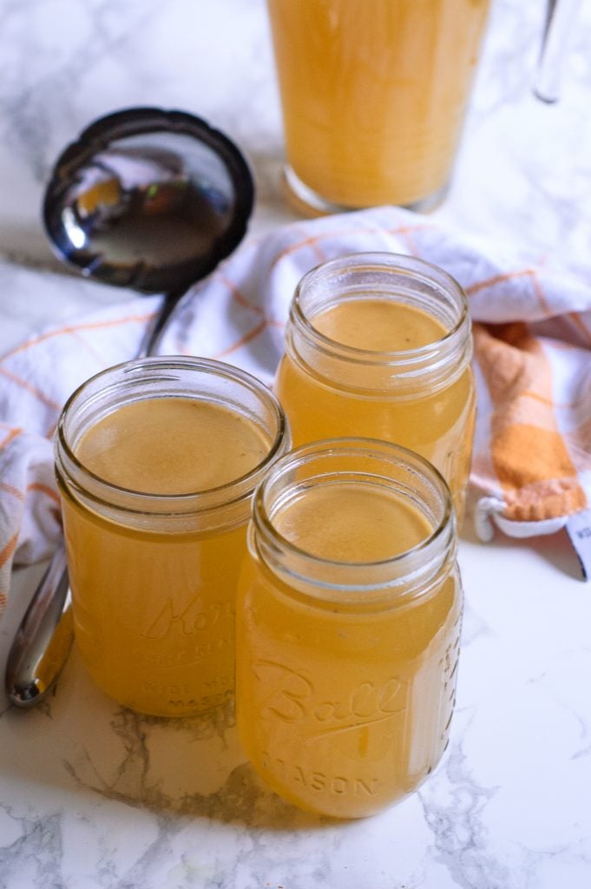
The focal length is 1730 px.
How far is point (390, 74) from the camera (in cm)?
83.8
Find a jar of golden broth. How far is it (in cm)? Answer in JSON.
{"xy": [348, 625], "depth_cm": 57.8}
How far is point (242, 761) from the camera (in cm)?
65.6
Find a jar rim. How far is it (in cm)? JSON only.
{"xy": [181, 497], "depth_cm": 60.1}
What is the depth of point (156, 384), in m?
0.666
